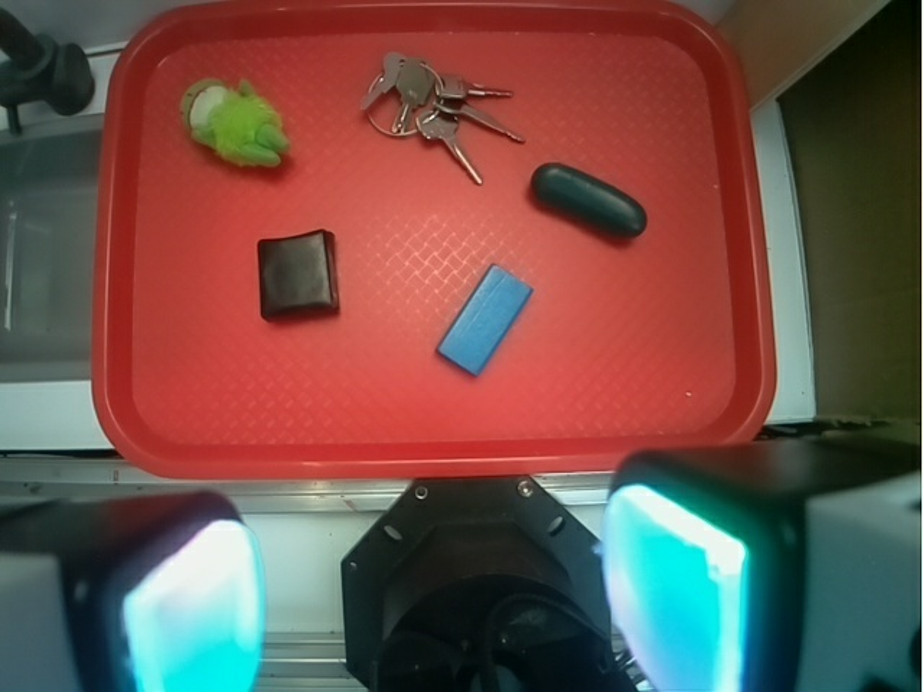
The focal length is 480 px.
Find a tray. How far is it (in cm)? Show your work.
Location: (639, 345)
Edge pixels: (98, 240), (763, 237)
Size in the image = √((763 - 98)² + (240 - 237)²) = 665 px
Physical size ≈ 41.4 cm
Distance from the camera = focal length · physical size / size in the image = 480 · 41.4 / 665 = 29.9 cm
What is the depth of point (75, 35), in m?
0.310
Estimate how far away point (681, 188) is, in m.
0.305
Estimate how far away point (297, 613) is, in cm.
28.7
